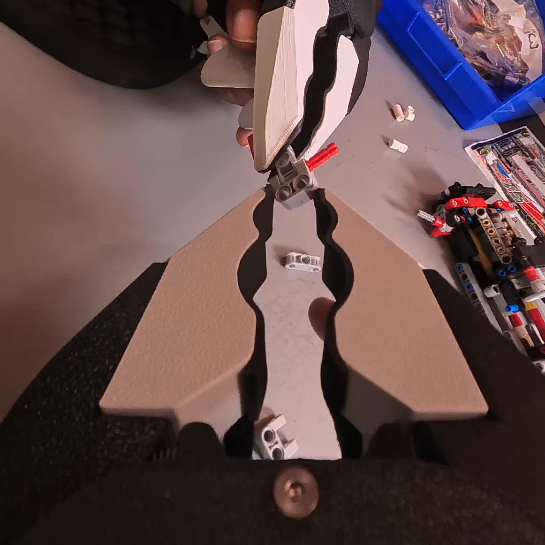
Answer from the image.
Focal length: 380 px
Roughly how much farther back than the red pin at (321, 156) is the partly built lego vehicle at (530, 289)? [millimeters]
Answer:
121
I'd like to know which is nearer the camera: the blue bin at (481, 50) or the grey connector at (294, 181).
Answer:
grey connector
Let me know whether the booklet at (530, 181) is farther from the camera than 1000 millimeters.
Answer:
no
Tell which is farther away: pixel (361, 173) or pixel (290, 98).
Answer:
pixel (361, 173)
How far is pixel (503, 167) from where the picture was taken? [millimeters]
Answer:
404
Range to pixel (447, 16)? [millimeters]
Answer:
361
